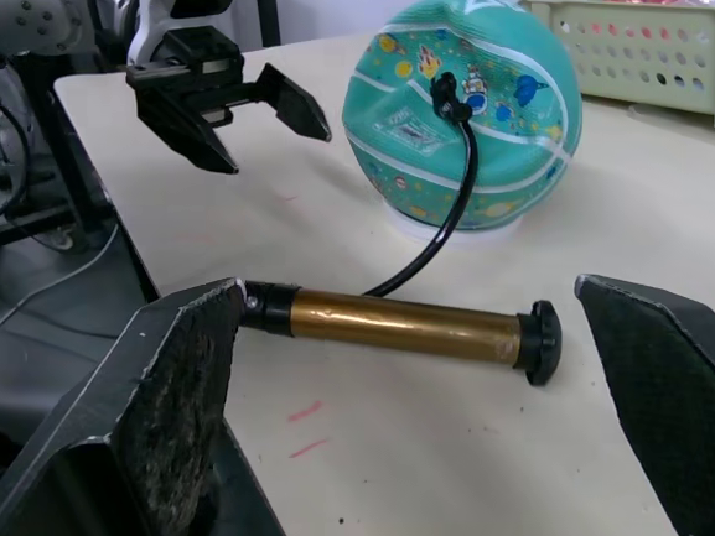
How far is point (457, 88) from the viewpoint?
0.331m

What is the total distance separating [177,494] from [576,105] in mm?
321

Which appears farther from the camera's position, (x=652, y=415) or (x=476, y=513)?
(x=476, y=513)

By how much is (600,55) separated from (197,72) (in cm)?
47.5

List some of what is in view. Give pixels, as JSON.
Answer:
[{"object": "black needle fitting", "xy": [445, 92]}]

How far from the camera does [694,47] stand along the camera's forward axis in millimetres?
490

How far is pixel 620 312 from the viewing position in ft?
0.283

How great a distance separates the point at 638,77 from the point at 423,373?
0.471 metres

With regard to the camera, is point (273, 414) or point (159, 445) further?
point (273, 414)

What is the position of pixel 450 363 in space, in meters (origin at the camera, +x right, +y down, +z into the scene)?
(0.053, 0.055, 0.280)

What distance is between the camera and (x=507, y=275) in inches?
13.23

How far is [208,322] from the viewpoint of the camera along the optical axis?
0.275 ft

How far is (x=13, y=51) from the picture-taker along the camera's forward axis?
34.2 cm

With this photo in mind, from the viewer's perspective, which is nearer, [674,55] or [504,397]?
[504,397]

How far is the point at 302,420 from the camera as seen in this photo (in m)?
0.255

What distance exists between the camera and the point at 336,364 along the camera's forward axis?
0.930ft

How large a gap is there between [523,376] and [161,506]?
0.784 feet

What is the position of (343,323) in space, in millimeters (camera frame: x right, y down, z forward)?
(-7, 32, 276)
